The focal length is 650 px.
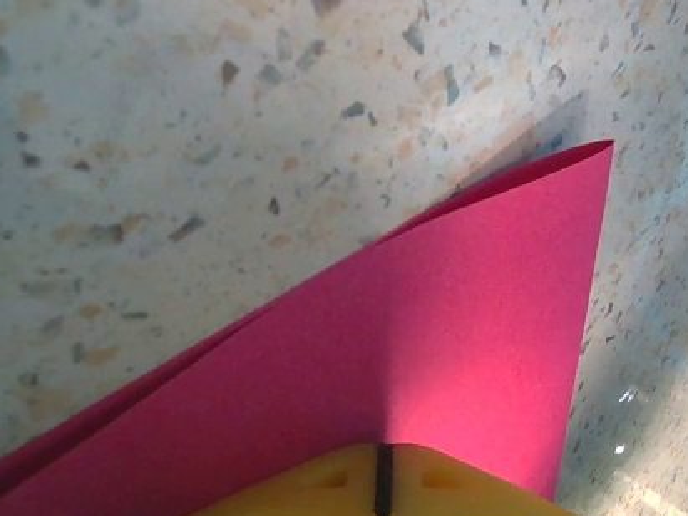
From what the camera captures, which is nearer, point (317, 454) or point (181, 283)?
point (181, 283)

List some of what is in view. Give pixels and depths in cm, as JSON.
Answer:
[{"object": "paper", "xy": [426, 325], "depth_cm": 8.8}]

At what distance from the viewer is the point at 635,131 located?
110mm

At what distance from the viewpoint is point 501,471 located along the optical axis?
12.2cm

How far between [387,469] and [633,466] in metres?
0.15

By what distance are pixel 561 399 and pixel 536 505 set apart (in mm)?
60

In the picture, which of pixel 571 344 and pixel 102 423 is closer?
pixel 102 423

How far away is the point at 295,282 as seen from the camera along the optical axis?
71 millimetres

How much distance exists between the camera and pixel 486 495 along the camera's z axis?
7.3 centimetres

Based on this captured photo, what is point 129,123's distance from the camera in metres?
0.05

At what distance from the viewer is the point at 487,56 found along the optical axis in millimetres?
77

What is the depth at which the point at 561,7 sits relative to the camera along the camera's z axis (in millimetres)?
83

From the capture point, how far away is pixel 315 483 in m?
0.08

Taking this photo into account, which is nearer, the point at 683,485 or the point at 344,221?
the point at 344,221

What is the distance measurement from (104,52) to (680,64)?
10.2 cm

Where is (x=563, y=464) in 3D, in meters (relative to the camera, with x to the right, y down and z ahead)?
(0.052, 0.049, 0.152)

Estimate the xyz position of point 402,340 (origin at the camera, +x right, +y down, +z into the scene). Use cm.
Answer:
(0.8, 1.1, 8.6)

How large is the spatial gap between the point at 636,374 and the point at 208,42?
14.8cm
